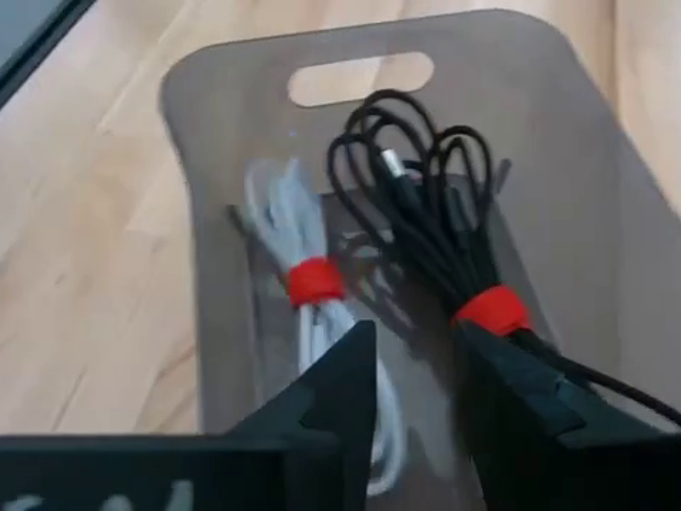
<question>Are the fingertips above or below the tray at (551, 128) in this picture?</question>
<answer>below</answer>
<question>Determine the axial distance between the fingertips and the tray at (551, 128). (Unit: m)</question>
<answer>0.090</answer>
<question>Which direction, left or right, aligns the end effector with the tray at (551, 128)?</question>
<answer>right</answer>
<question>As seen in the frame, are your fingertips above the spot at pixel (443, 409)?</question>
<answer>yes</answer>
